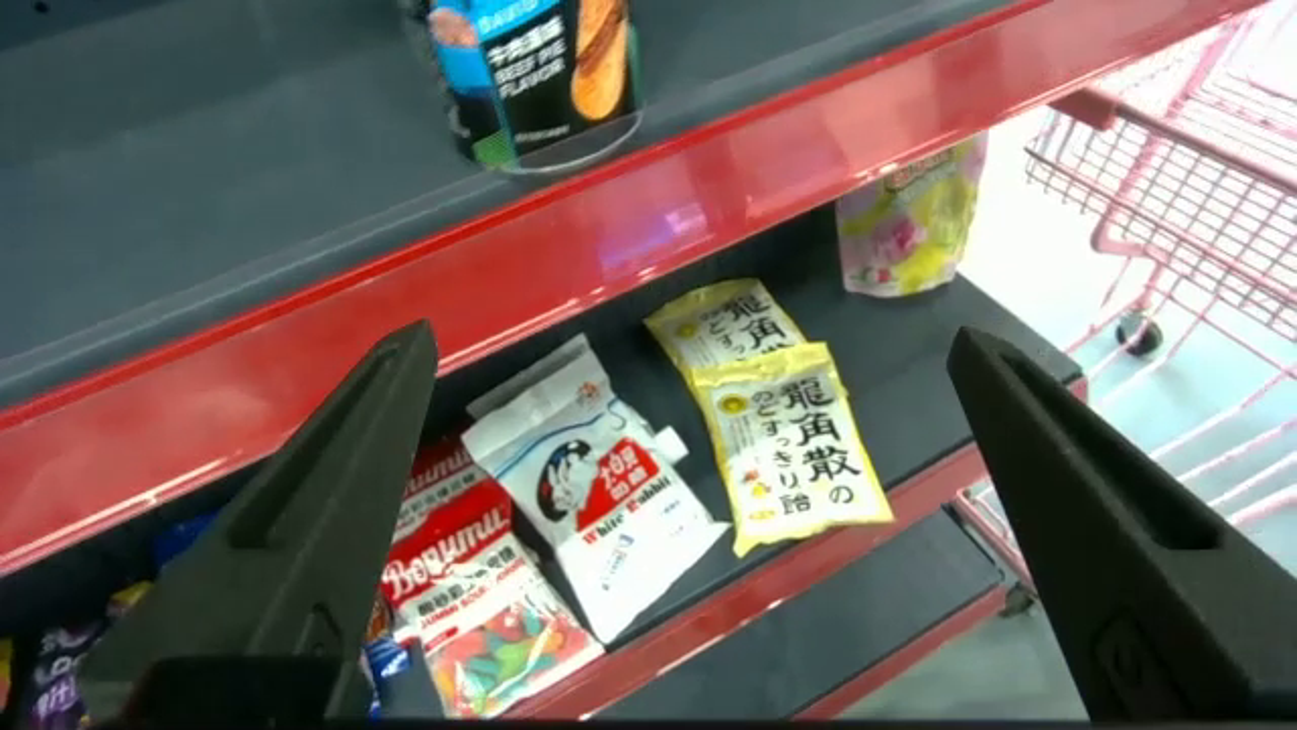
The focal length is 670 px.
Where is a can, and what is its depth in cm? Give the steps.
Position in the image: (538, 57)
Edges: (442, 85), (639, 85)
Apparent size = 639 − 442 = 197 px
Physical size ≈ 5.8 cm
Depth = focal length × physical size / apparent size = 670 × 5.8 / 197 = 19.7 cm
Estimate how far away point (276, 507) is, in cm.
8.6
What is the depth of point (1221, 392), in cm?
112.4
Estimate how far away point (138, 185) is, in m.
0.243
